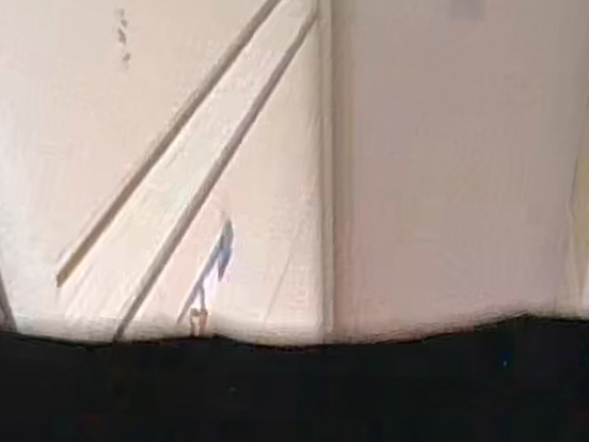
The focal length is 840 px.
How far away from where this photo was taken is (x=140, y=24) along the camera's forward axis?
2.161ft

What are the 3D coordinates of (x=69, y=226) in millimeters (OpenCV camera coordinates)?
(-137, 6, 580)

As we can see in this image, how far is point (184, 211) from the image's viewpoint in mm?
780

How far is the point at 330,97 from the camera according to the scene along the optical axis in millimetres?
1369

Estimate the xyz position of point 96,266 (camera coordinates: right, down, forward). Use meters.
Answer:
(-0.131, 0.033, 0.619)

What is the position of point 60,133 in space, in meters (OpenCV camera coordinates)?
(-0.135, -0.050, 0.556)

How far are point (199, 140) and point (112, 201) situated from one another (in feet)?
0.59

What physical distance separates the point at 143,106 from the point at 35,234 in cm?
17.7

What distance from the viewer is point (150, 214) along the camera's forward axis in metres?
0.70

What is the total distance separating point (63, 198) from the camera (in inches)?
22.36

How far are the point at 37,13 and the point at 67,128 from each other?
0.249 ft

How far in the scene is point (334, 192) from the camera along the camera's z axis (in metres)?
1.44

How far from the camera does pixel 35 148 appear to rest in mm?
527

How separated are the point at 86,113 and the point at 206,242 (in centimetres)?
27.3

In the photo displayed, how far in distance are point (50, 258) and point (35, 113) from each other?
0.09 meters

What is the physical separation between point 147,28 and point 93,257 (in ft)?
0.58

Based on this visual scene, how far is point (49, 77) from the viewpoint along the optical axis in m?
0.54

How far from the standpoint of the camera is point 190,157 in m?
0.79
